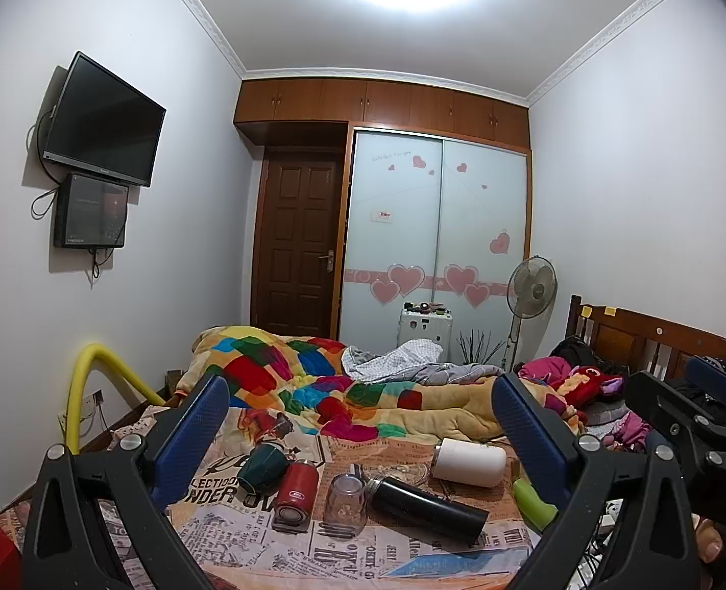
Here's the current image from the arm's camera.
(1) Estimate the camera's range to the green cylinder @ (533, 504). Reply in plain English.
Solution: Measured from the camera, the green cylinder @ (533, 504) is 16.2 inches away.
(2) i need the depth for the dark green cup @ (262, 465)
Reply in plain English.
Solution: The dark green cup @ (262, 465) sits 18.4 inches from the camera.
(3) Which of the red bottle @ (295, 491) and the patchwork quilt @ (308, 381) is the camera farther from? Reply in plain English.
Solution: Comparing the patchwork quilt @ (308, 381) and the red bottle @ (295, 491), the more distant object is the patchwork quilt.
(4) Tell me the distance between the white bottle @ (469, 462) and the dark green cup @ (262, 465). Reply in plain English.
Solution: The dark green cup @ (262, 465) lies at a distance from the white bottle @ (469, 462) of about 14.5 inches.
